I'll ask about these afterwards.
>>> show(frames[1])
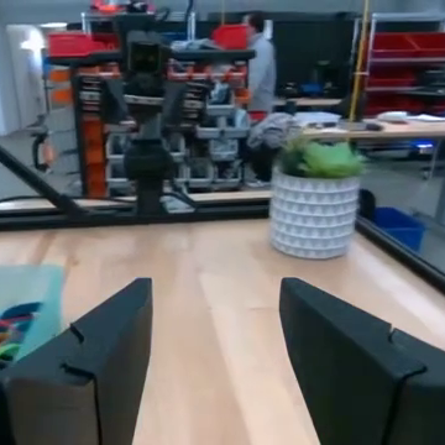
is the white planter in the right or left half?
Right

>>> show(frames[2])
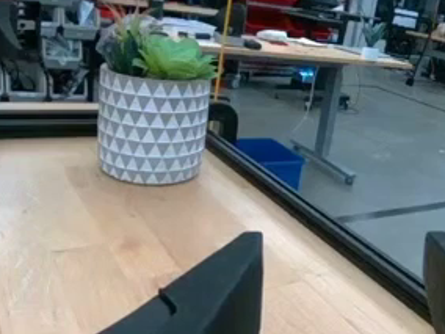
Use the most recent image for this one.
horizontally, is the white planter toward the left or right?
Left

